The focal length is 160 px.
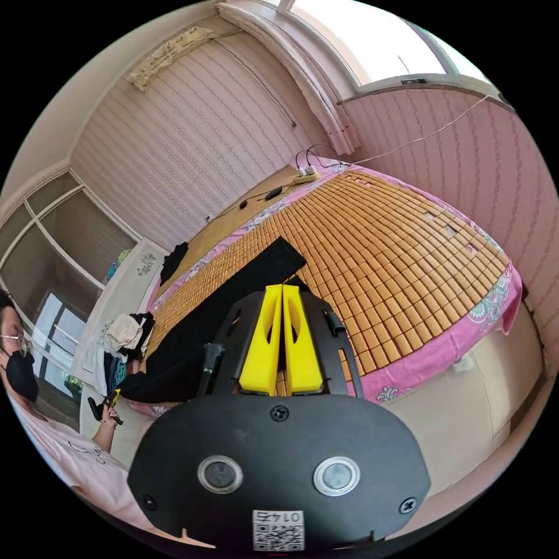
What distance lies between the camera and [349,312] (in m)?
0.270

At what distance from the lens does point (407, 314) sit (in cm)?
21.1

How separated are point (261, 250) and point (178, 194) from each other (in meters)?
1.305

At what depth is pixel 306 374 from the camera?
0.062 metres

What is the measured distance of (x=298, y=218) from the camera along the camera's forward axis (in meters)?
0.551

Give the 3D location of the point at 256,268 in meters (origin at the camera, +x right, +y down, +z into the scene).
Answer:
(-0.077, -0.056, 0.507)

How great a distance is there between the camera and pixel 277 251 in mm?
494

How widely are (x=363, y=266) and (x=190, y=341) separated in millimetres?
550

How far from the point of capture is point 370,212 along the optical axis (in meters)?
0.375

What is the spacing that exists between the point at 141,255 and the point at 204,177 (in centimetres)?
96.9

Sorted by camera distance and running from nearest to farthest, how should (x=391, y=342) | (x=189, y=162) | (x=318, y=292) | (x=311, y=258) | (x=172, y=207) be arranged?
(x=391, y=342), (x=318, y=292), (x=311, y=258), (x=189, y=162), (x=172, y=207)

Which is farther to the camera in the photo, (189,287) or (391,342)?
(189,287)

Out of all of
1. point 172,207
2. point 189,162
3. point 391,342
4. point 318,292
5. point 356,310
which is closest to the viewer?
point 391,342

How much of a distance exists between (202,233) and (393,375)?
1507 millimetres

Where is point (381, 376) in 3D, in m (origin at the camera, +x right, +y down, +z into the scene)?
(0.146, 0.131, 0.189)

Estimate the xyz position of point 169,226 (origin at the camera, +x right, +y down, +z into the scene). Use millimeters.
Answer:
(-1143, -609, 1380)

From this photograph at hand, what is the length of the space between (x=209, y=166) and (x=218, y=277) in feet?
3.772

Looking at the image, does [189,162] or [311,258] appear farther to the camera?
[189,162]

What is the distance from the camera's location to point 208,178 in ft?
3.855

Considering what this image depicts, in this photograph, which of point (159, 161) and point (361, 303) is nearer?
point (361, 303)

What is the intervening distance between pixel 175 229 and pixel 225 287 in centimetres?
137.3

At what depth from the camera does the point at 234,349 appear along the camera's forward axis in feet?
0.231

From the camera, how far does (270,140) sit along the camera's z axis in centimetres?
104.2
